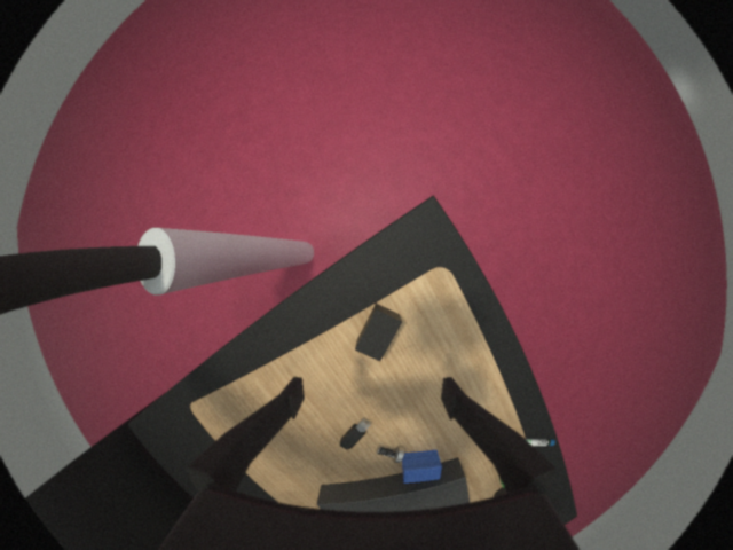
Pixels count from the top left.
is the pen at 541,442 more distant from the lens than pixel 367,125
No.
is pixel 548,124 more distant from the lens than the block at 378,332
Yes.
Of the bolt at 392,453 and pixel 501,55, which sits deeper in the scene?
Pixel 501,55.
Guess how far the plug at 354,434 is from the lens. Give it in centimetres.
About 26.7 cm.
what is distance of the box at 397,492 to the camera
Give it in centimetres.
About 25.3 cm.
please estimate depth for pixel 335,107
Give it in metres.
About 0.937 m.
